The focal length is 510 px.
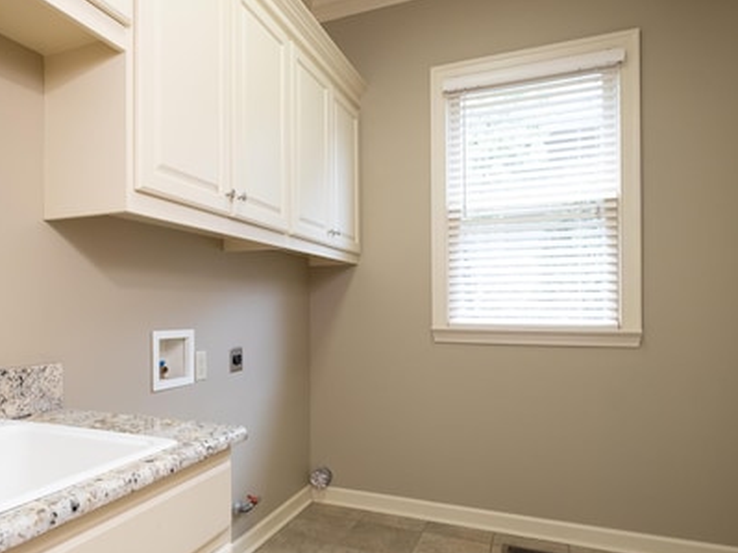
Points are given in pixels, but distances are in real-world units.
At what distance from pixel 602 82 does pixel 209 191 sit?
1983mm

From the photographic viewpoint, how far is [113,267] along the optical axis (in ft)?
4.83

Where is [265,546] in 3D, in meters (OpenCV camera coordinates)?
(-0.49, 1.26, 2.25)

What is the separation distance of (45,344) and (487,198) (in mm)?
2122

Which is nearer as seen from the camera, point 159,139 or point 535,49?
point 159,139

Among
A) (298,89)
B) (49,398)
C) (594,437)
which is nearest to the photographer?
(49,398)

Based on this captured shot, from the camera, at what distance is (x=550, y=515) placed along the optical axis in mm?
2549

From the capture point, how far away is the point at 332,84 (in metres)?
2.51

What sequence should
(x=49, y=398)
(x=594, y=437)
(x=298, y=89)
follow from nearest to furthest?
(x=49, y=398)
(x=298, y=89)
(x=594, y=437)

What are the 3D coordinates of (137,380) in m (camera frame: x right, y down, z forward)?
(-0.76, 0.34, 1.55)

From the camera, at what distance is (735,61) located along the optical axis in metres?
2.49

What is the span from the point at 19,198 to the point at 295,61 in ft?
4.12

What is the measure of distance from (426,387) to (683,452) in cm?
112

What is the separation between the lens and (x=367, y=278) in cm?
286

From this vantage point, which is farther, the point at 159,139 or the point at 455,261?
the point at 455,261

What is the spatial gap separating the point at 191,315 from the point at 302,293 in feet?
3.41

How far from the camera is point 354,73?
2.71m

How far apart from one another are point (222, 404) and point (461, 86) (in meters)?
1.94

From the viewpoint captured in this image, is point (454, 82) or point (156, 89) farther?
point (454, 82)

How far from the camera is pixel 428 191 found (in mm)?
2785

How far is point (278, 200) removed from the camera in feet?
6.28

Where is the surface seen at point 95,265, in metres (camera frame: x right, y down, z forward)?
(-0.81, -0.03, 1.41)

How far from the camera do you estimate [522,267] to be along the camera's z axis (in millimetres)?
2654
